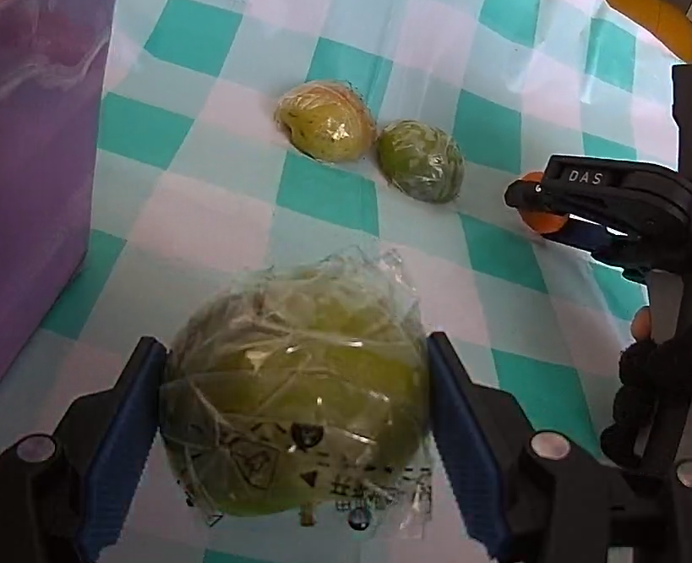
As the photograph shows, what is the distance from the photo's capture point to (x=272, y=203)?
0.853 feet

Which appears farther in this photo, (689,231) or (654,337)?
(654,337)

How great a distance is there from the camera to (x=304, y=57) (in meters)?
0.342

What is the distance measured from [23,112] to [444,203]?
272mm

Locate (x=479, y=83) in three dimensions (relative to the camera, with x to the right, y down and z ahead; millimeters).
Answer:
(106, -149, 372)

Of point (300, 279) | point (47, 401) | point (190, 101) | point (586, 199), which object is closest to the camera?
point (300, 279)

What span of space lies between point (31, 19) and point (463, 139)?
1.089 feet

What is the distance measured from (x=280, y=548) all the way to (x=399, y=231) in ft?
0.612

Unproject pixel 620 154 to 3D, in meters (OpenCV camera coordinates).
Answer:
(0.235, -0.100, 0.389)

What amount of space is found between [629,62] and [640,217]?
0.891ft

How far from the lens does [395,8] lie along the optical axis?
0.346 meters

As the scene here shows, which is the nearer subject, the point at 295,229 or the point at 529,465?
the point at 529,465

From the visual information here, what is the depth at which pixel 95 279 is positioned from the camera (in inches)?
7.17

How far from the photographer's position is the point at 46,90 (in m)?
0.099

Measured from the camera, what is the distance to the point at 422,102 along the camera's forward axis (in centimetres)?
36.1

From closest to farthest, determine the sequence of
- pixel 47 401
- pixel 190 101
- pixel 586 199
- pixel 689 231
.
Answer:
1. pixel 47 401
2. pixel 689 231
3. pixel 586 199
4. pixel 190 101

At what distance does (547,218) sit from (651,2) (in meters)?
1.377

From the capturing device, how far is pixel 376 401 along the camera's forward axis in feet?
0.323

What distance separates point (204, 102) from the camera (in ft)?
0.994

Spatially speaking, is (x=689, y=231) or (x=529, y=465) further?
(x=689, y=231)

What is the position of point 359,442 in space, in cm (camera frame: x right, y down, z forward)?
(0.3, 3.0, 9.4)

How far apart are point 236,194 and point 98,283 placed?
9.4 cm

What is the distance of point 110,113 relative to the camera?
26.0cm
